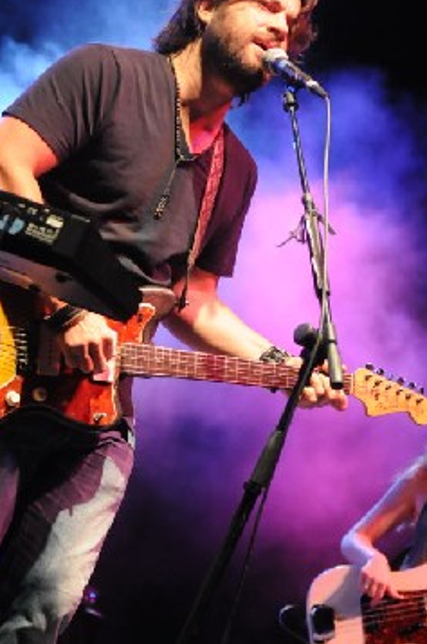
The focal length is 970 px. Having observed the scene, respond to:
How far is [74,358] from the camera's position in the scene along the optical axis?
9.25 feet

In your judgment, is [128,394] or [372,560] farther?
[372,560]

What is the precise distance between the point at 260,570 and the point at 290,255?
8.23ft

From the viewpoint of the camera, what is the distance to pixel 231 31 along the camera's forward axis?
3.51m

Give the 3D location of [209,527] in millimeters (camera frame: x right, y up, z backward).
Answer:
(-28, -1595, -7427)

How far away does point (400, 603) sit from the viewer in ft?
12.8

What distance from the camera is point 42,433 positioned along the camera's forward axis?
285cm

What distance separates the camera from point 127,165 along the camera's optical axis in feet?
10.5

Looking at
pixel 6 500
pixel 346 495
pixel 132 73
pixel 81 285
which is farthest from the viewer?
pixel 346 495

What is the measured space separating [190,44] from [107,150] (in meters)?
0.72

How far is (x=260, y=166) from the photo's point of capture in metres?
7.85

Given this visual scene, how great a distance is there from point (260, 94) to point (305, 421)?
2.65 meters

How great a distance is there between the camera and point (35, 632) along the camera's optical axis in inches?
108

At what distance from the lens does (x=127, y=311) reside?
225cm

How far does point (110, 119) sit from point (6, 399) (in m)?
1.01

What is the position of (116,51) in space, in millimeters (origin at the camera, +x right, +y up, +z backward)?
(-328, 909, -3315)

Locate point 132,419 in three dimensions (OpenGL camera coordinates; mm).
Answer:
(-262, -315, -3113)

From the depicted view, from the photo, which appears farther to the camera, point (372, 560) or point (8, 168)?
point (372, 560)

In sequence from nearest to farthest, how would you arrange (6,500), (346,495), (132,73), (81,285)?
(81,285)
(6,500)
(132,73)
(346,495)

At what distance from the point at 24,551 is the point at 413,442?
498 centimetres

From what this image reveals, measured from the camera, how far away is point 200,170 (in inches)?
138

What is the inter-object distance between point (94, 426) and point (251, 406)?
4.88 meters
